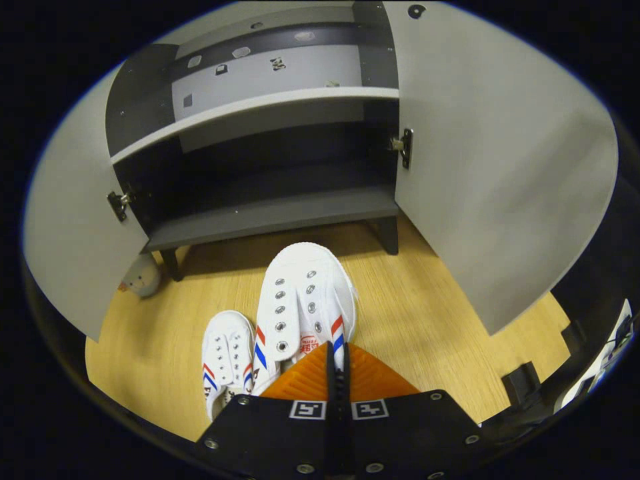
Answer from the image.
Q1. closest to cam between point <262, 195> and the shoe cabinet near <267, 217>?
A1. The shoe cabinet near <267, 217>.

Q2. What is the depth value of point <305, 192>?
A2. Approximately 38.2 centimeters.

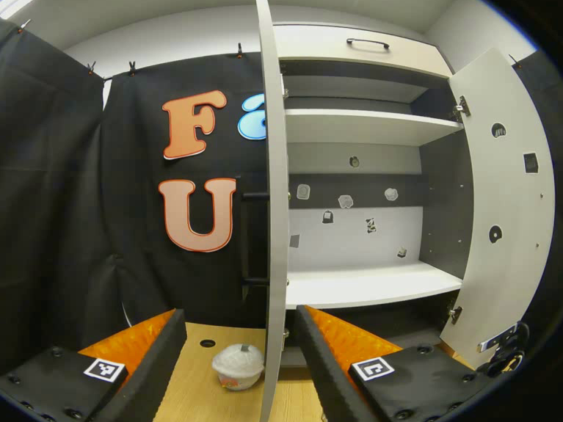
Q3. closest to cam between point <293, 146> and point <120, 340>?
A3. Point <120, 340>.

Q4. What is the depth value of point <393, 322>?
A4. Approximately 63.3 centimeters.

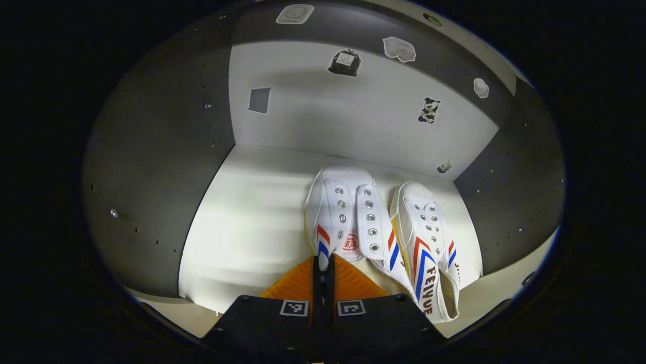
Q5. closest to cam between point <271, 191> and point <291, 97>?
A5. Point <291, 97>.

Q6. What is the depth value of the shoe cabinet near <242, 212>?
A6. Approximately 17.1 centimeters.

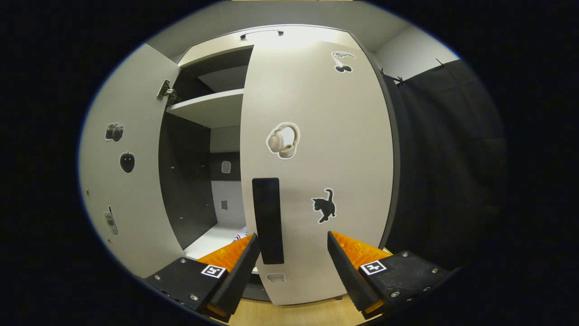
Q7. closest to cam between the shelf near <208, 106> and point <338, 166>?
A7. Point <338, 166>.

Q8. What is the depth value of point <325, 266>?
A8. Approximately 21.4 centimeters.

